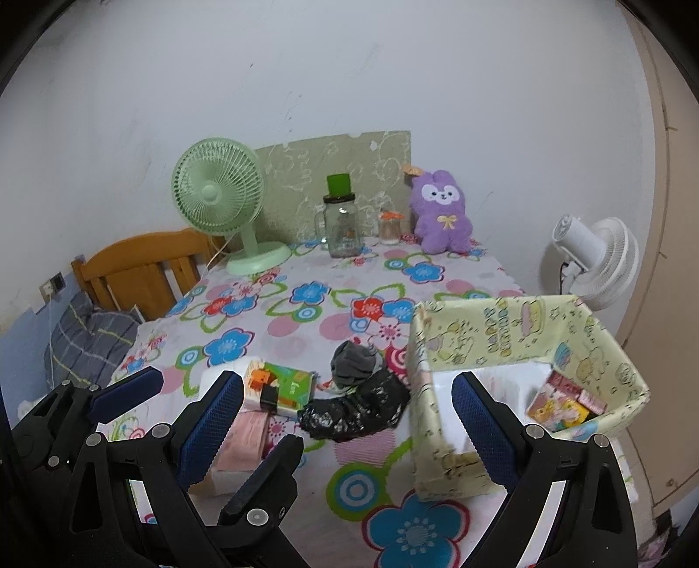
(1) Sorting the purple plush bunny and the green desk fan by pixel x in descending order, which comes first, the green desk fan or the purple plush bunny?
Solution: the purple plush bunny
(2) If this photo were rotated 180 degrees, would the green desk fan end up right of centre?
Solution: yes
